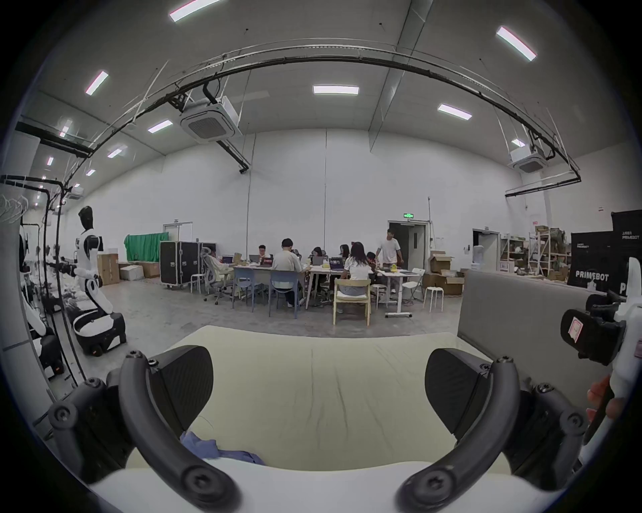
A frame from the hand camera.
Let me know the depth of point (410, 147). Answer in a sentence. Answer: The distance from the camera to point (410, 147) is 5.86 m.
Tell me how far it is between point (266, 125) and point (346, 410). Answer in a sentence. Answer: The vector from point (266, 125) to point (346, 410) has a length of 7.60 m.
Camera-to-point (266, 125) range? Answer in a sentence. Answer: The depth of point (266, 125) is 5.58 m.
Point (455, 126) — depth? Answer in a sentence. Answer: Point (455, 126) sits 4.54 m from the camera.
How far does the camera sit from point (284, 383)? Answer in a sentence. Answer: Relative to the camera, point (284, 383) sits at a depth of 0.76 m.
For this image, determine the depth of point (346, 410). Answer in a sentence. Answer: Point (346, 410) lies at roughly 0.59 m from the camera.
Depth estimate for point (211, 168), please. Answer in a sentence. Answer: The distance between the camera and point (211, 168) comes out to 6.01 m.
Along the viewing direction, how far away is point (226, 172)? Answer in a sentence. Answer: The z-distance from the camera to point (226, 172) is 6.01 m.
